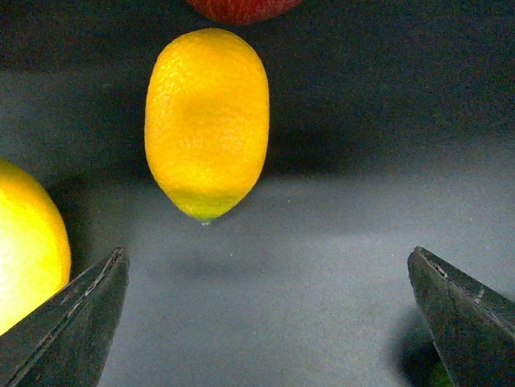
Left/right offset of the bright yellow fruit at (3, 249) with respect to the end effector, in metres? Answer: left: 0.092 metres
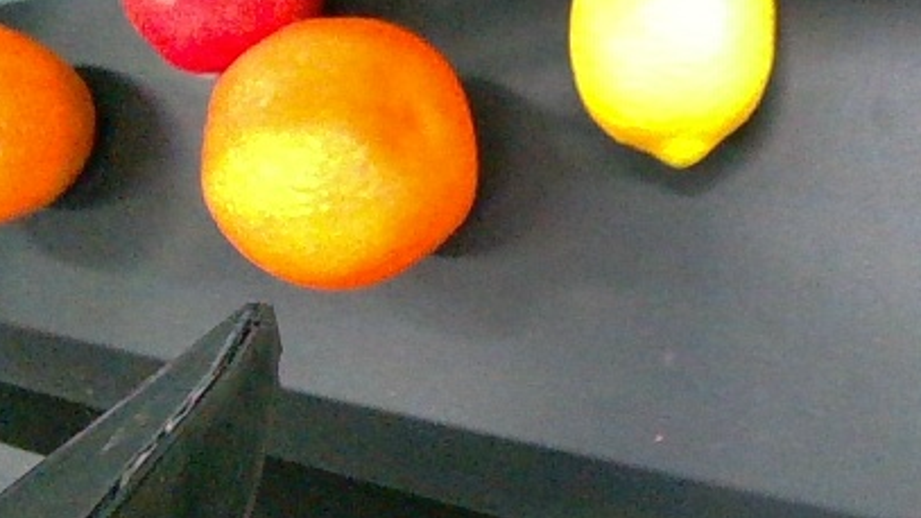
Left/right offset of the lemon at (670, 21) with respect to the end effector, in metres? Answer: right: 0.023 metres
